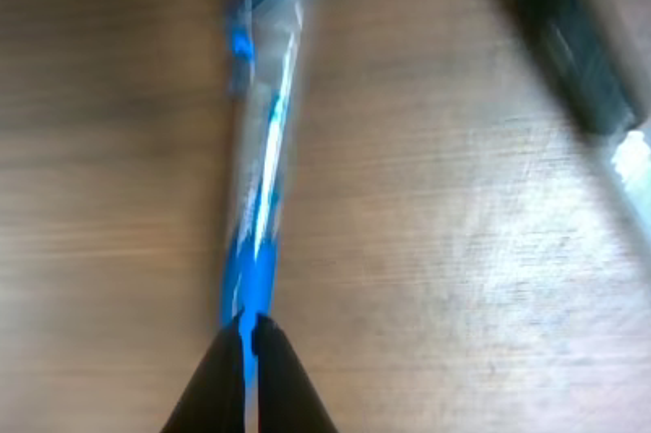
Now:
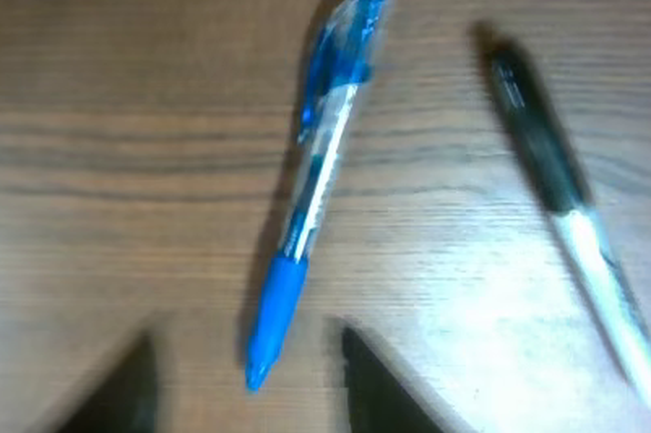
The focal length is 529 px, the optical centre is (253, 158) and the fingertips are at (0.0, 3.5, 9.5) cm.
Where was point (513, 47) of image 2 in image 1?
out of view
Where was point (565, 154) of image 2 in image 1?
[609, 46]
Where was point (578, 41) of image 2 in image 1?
out of view
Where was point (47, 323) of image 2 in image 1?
out of view
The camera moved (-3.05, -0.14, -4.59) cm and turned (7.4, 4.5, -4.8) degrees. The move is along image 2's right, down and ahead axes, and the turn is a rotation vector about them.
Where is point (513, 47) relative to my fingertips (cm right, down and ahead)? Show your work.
Match in image 1: out of view, so can't triangulate
Depth by eye ≈ 14.5 cm
Right of the camera = (x − centre x) × depth ÷ focal length = (513 − 253) × 14.5 ÷ 529 = 7.1 cm
Down from the camera = (y − centre y) × depth ÷ focal length = (47 − 158) × 14.5 ÷ 529 = -3.0 cm
Offset = (right, down, depth) − fingertips = (7.1, -3.0, 14.5) − (0.0, 3.5, 9.5) = (7.1, -6.5, 5.0) cm
Would the fingertips close on that exact spot? no
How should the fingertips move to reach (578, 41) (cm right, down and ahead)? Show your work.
Match in image 1: out of view, so can't triangulate
Depth by eye ≈ 14.5 cm
Right of the camera = (x − centre x) × depth ÷ focal length = (578 − 253) × 14.5 ÷ 529 = 8.9 cm
Down from the camera = (y − centre y) × depth ÷ focal length = (41 − 158) × 14.5 ÷ 529 = -3.2 cm
Offset = (right, down, depth) − fingertips = (8.9, -3.2, 14.5) − (0.0, 3.5, 9.5) = (8.9, -6.7, 5.0) cm
Would the fingertips close on that exact spot? no
